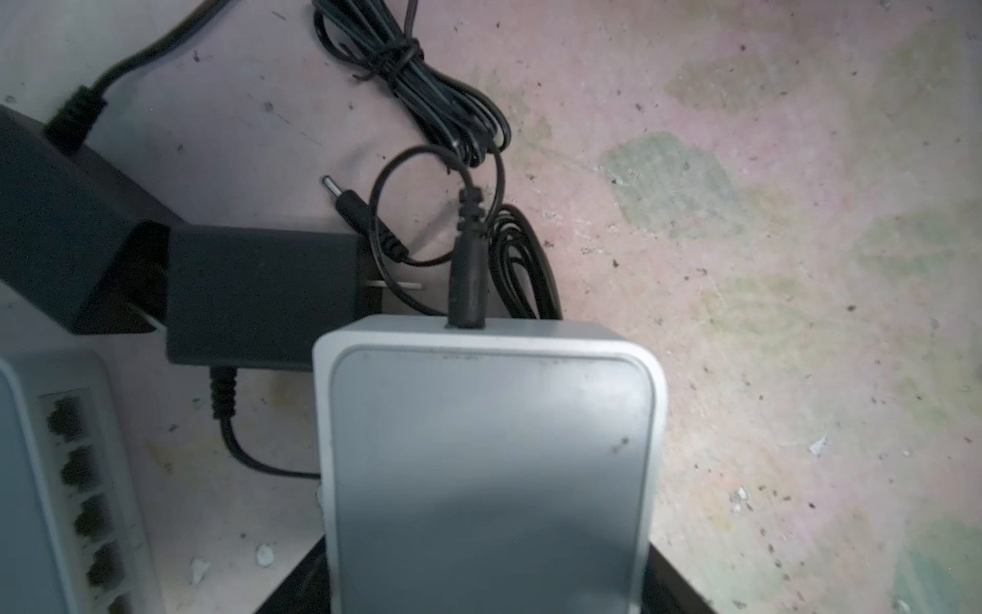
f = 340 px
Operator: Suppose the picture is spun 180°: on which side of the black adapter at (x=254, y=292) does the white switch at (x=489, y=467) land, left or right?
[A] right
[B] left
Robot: [B]
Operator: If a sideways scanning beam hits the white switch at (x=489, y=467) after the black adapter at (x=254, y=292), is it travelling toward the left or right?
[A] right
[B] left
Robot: [A]
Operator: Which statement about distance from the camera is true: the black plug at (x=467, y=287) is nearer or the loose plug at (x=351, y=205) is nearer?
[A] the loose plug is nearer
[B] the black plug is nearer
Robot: [B]
